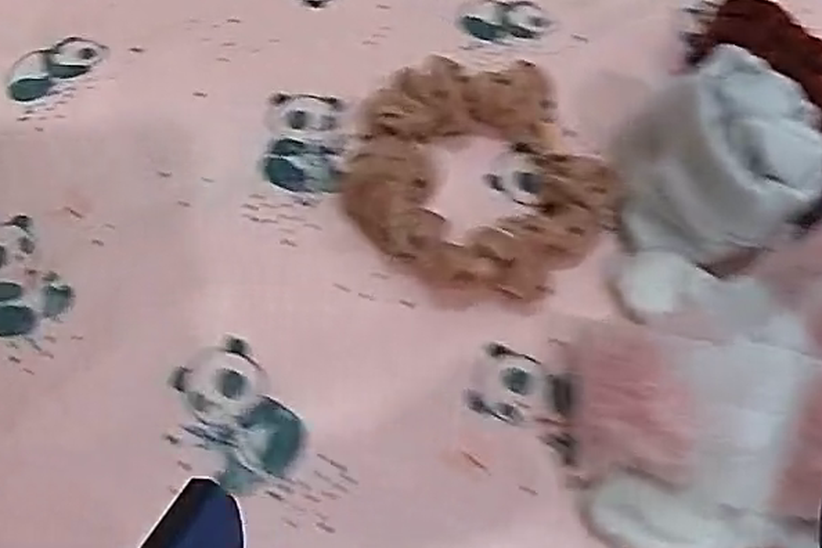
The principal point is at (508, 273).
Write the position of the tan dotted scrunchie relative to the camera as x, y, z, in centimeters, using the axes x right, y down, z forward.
(-2.8, -4.3, 23.4)

